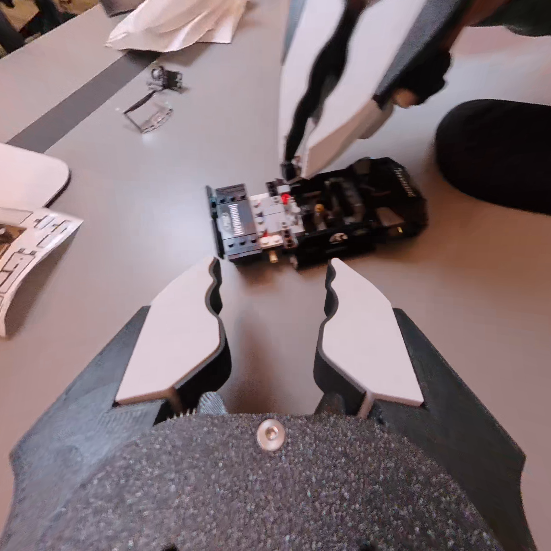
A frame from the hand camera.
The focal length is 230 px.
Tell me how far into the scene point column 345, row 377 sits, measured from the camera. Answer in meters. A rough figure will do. 0.07
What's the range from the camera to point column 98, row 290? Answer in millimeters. 175
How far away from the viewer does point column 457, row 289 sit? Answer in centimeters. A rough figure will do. 17
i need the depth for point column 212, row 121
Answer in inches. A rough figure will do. 10
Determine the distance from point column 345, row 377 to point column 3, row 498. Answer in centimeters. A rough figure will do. 20
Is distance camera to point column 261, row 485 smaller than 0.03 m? no
